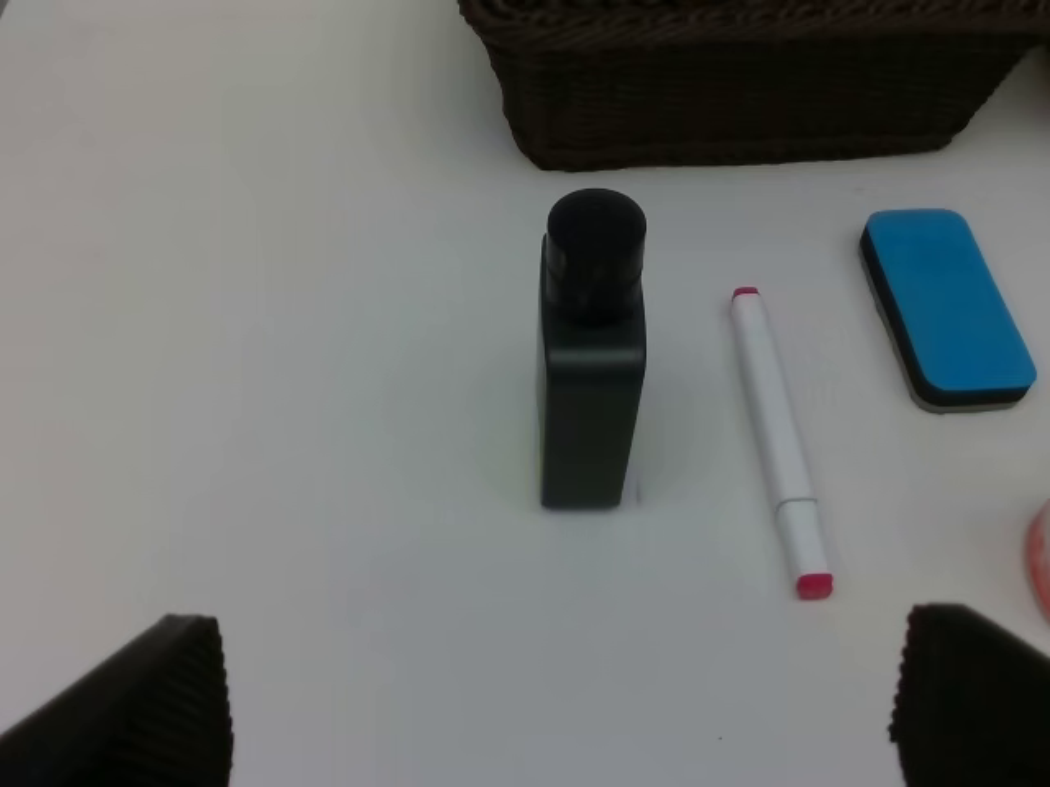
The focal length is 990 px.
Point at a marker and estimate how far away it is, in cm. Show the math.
Pixel: (778, 436)
Opposite edges: (759, 449), (799, 439)
Apparent size = sqrt((799 - 759)^2 + (449 - 439)^2) = 41 px
True size: about 1.7 cm
Distance from the camera = focal length * true size / apparent size = 990 * 1.7 / 41 = 41.0 cm
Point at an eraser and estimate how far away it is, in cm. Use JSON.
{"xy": [945, 304], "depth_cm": 46.2}
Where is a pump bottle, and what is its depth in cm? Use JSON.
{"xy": [591, 369], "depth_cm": 33.2}
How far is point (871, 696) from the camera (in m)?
0.371
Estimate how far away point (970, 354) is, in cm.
44.6
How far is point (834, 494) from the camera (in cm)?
42.2
